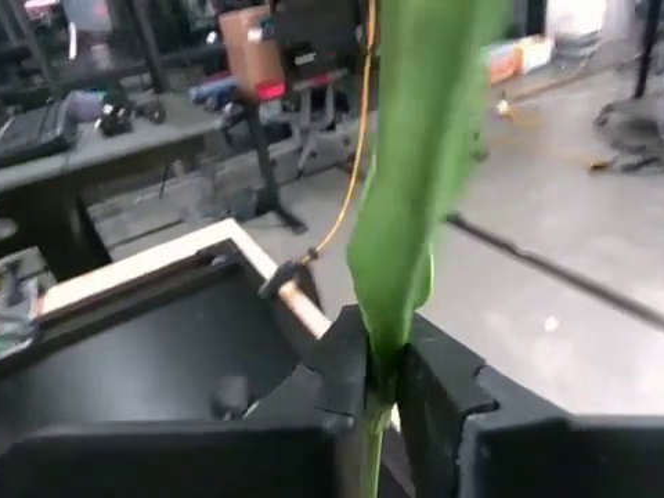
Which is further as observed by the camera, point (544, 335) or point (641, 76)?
point (641, 76)

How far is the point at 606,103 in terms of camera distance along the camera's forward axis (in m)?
3.396

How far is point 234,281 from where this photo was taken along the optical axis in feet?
2.150

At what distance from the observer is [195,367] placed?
51.7 cm

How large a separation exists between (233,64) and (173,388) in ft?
6.922

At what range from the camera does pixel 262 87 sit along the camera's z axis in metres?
2.169

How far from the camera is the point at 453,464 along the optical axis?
6.1 cm

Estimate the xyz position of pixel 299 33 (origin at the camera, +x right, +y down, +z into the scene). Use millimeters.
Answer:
(-148, -983, 2044)

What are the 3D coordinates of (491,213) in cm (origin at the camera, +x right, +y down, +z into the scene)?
(84.1, -18.6, 233.3)

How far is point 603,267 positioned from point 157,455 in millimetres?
2115

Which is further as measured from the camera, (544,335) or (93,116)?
(544,335)

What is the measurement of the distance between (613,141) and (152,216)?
3.018 meters

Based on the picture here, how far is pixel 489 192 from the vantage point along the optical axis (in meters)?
2.530

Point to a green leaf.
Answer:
[412,165]

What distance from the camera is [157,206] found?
305.3 cm

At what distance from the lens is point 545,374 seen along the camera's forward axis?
1.429 metres

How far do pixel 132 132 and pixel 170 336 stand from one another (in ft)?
1.814

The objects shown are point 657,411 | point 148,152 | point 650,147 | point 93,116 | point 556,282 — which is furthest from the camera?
point 650,147
